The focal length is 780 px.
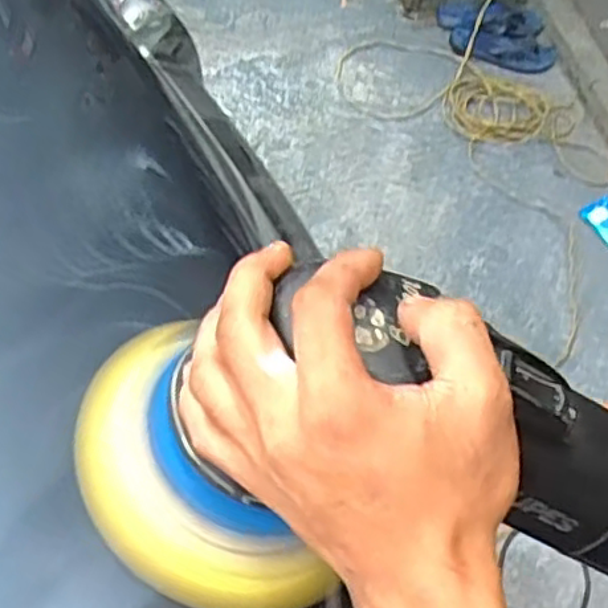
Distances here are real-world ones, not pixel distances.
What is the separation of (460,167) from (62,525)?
1.355 metres

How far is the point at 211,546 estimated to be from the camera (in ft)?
1.141

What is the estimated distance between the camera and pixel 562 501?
1.031ft

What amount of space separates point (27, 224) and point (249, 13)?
4.757 feet

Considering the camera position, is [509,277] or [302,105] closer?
[509,277]

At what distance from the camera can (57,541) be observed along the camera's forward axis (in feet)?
1.173

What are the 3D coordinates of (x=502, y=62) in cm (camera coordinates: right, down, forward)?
(42.4, -51.4, 167.1)

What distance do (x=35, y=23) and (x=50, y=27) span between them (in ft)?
0.078

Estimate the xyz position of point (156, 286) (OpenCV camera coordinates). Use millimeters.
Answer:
(-83, -10, 442)

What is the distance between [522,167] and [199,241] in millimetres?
1234

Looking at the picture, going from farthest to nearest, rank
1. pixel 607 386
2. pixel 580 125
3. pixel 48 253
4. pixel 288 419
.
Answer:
1. pixel 580 125
2. pixel 607 386
3. pixel 48 253
4. pixel 288 419

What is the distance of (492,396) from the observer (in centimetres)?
26.6

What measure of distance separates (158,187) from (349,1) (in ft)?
4.634

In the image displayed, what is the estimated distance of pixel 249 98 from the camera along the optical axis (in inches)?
64.37

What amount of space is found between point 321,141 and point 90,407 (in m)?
1.296

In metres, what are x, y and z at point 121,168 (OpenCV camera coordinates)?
(-0.114, -0.084, 0.490)

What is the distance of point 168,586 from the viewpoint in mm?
347

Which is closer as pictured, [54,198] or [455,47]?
[54,198]

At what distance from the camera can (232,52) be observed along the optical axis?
5.506 feet

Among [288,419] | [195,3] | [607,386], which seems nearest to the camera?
[288,419]

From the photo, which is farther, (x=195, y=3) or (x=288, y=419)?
(x=195, y=3)

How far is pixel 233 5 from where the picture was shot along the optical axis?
175.2 centimetres

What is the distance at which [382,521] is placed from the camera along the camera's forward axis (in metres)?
0.267
